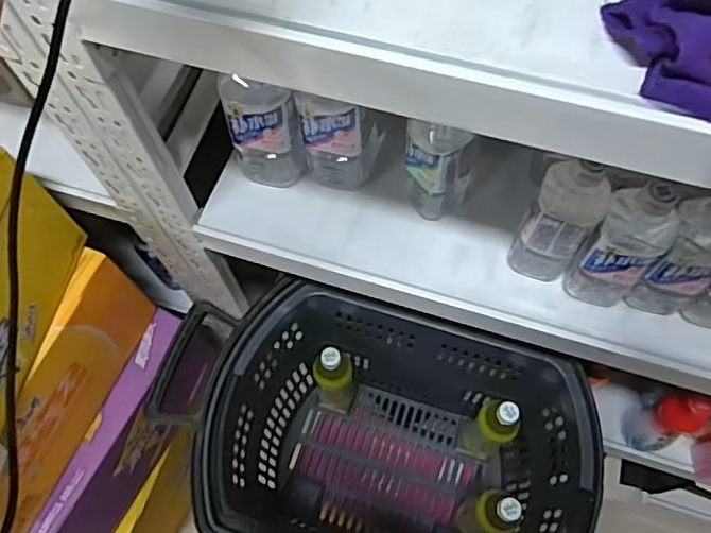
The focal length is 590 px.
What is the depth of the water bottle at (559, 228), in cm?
62.9
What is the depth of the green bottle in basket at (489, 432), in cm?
96.8
